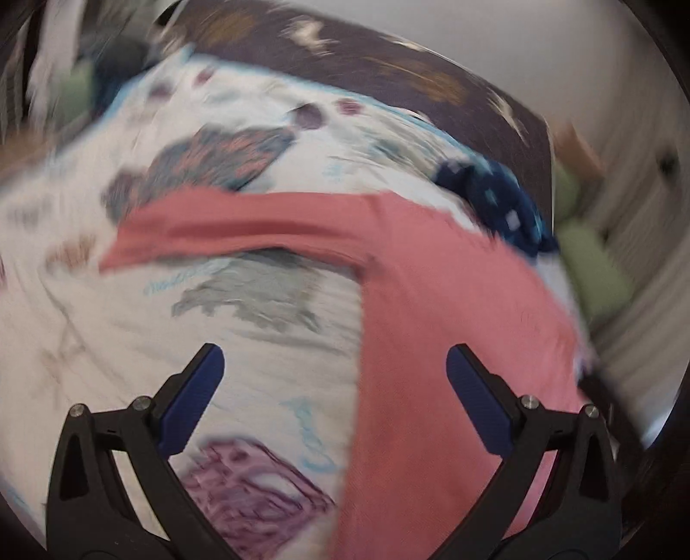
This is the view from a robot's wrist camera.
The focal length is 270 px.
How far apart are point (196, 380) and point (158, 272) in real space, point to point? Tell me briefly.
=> Point (196, 380) and point (158, 272) are 19.8cm apart.
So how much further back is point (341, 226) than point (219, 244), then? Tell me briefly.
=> Point (341, 226) is farther from the camera than point (219, 244) by 4.4cm.
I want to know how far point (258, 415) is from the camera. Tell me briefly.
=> The camera depth at point (258, 415) is 14.7cm.
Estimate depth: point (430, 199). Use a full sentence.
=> From where the picture was taken, point (430, 199) is about 43.5cm away.
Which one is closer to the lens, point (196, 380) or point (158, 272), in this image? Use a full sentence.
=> Between point (196, 380) and point (158, 272), the one closer to the camera is point (196, 380).
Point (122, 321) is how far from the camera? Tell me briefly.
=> Point (122, 321) has a depth from the camera of 18.8cm.
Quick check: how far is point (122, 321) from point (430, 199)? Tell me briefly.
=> Measured in 3D, the distance from point (122, 321) to point (430, 199) is 47.5cm.
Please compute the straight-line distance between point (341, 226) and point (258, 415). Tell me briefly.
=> Measured in 3D, the distance from point (341, 226) to point (258, 415) is 20.7cm.
